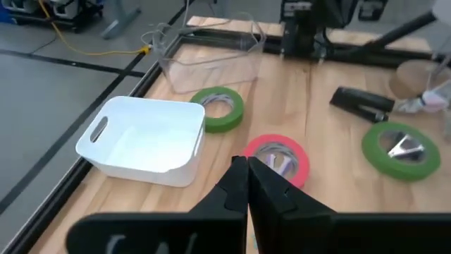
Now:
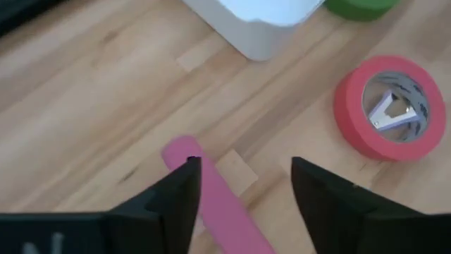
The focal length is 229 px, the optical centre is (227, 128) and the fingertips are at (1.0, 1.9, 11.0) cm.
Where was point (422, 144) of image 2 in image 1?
[302, 171]
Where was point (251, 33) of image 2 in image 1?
[171, 176]
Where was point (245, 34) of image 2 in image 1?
[169, 177]
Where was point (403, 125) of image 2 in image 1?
[290, 166]
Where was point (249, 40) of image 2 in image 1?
[173, 179]
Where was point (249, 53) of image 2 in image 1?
[179, 184]
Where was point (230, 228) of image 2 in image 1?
out of view
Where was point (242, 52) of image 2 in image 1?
[175, 186]
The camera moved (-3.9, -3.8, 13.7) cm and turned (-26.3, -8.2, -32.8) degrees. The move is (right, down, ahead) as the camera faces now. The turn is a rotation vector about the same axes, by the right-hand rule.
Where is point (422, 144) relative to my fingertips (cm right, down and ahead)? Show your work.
Match in image 1: (302, 171)
Lens distortion: small
Corrected for the turn = (302, 171) rotated by (26.3, 8.2, 32.8) degrees = (330, 114)
Parallax in x = 330 - 422 = -92 px
Pixels from centre = 330 - 227 = 103 px
Depth = (focal length * move right - pixels from centre * move ahead) / parallax = (229 * (-3.9) - 103 * 13.7) / (-92) = (-893.1 - 1411.1) / (-92) = -2304.2 / (-92) = 25.0 cm
Right of the camera ≈ 21.6 cm
Down from the camera ≈ 1.8 cm
From the fingertips = (right, down, depth) - fingertips = (21.6, 1.8, 25.0) - (1.0, 1.9, 11.0) = (20.6, -0.1, 14.0) cm
Is that point where the fingertips would close? no
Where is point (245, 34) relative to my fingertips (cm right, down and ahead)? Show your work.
Match in image 1: (169, 177)
Lens distortion: small
Corrected for the turn = (169, 177) rotated by (26.3, 8.2, 32.8) degrees = (213, 45)
Parallax in x = 213 - 245 = -32 px
Pixels from centre = 213 - 227 = -14 px
Depth = (focal length * move right - pixels from centre * move ahead) / parallax = (229 * (-3.9) - (-14) * 13.7) / (-32) = (-893.1 - (-191.8)) / (-32) = -701.3 / (-32) = 21.9 cm
Right of the camera = (x - centre x) * depth / focal length = (245 - 227) * 21.9 / 229 = 1.7 cm
Down from the camera = (y - centre y) * depth / focal length = (34 - 128) * 21.9 / 229 = -9.0 cm
From the fingertips = (right, down, depth) - fingertips = (1.7, -9.0, 21.9) - (1.0, 1.9, 11.0) = (0.7, -10.9, 10.9) cm
Is that point where the fingertips would close? no
